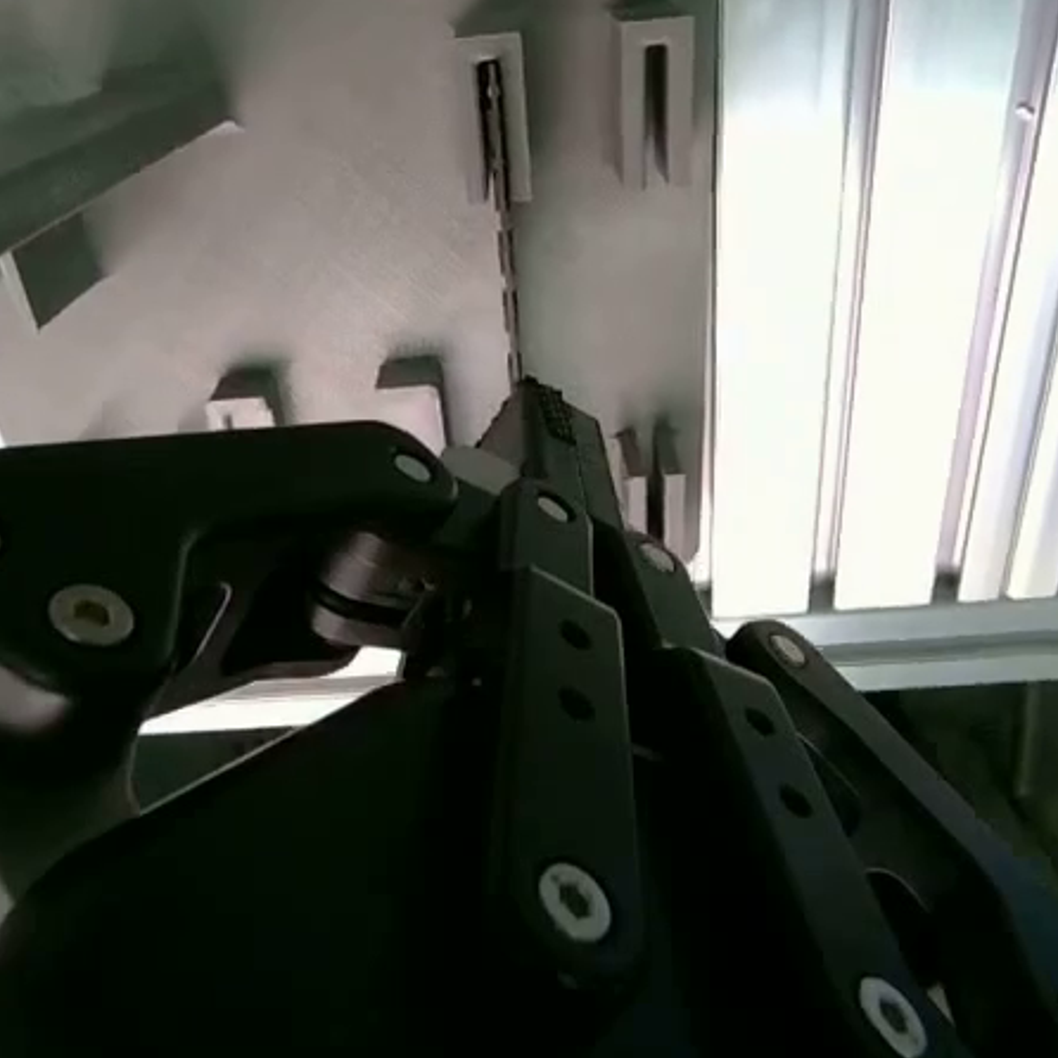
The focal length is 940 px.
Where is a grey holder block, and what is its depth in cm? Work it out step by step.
Location: (653, 46)
Edge pixels: (617, 103), (691, 103)
Size in pixels = 691 - 617 = 74 px
Physical size: about 1.6 cm
Depth = focal length * physical size / size in pixels = 940 * 1.6 / 74 = 20.3 cm
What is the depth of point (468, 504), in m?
0.126
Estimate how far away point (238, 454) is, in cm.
10.3
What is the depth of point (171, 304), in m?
0.254
